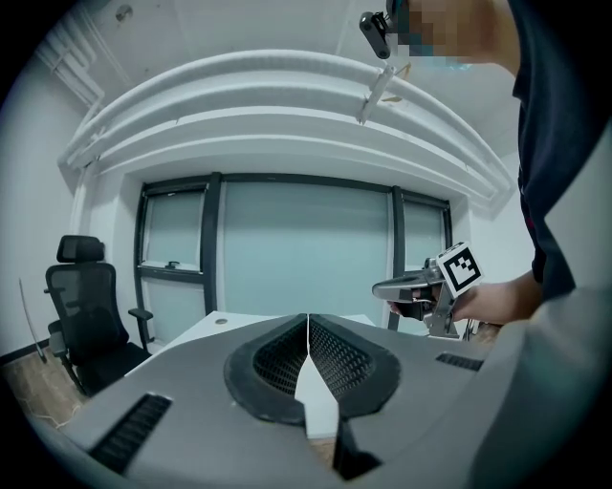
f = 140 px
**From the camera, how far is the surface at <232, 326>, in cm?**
61.9 centimeters

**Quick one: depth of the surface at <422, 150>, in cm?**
93.3 centimeters

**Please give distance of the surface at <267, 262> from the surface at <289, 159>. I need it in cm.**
83.1 centimeters

